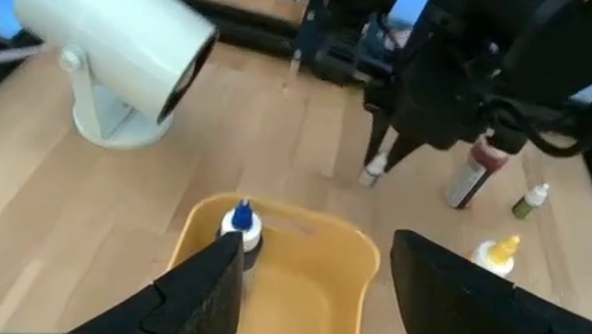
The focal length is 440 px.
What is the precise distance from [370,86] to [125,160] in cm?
25.2

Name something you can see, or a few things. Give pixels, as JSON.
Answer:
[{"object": "blue-capped bottle", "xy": [240, 221]}]

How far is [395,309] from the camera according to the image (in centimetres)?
38.4

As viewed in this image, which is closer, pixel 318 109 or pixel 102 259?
pixel 102 259

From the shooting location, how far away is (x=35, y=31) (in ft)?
1.212

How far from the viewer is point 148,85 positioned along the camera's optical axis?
368 millimetres

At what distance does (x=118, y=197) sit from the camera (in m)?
0.402

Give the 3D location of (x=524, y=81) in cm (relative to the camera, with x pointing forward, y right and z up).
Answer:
(25.6, 13.3, 5.0)

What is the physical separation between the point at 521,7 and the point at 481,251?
173 mm

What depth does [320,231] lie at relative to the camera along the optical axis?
343mm

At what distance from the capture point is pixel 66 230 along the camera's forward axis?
1.214ft

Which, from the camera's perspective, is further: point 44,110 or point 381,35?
point 381,35

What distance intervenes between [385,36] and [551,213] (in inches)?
12.32

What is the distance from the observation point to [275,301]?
363mm

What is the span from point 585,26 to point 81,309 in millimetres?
382

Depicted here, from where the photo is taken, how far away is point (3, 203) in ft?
1.228

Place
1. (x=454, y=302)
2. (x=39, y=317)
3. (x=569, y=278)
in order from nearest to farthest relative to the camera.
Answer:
(x=454, y=302), (x=39, y=317), (x=569, y=278)

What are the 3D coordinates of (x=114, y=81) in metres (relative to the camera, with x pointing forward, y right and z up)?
(0.375, -0.159, 0.075)
